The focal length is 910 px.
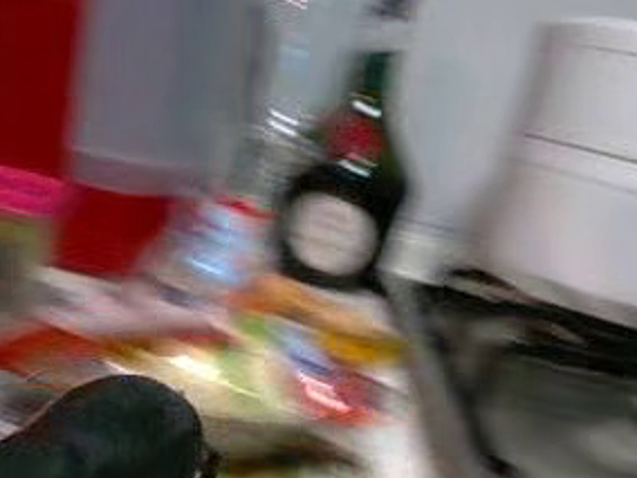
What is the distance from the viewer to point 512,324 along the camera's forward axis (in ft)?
1.91

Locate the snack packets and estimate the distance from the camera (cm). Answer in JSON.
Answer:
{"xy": [238, 420], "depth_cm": 24.0}

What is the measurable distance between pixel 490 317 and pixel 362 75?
20.4 cm

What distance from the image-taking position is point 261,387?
0.24 metres

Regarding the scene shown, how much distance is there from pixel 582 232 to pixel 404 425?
21.0 cm

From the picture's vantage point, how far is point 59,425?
7.8 centimetres

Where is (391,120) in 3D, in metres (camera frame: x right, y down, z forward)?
(0.056, -0.087, 0.684)

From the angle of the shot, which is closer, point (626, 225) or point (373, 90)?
point (626, 225)

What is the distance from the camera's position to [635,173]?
1.733 feet

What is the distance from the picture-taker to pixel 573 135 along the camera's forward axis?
0.55 m

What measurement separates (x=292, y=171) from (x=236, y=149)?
0.05 metres

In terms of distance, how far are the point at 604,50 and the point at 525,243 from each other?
0.409 feet

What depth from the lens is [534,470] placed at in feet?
1.14

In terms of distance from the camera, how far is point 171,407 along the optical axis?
95 millimetres

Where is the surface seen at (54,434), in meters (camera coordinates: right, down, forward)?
(-0.022, 0.016, 0.076)

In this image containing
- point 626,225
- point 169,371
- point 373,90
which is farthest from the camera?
point 373,90

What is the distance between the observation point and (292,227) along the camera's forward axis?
0.66m

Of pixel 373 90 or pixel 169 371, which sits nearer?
pixel 169 371
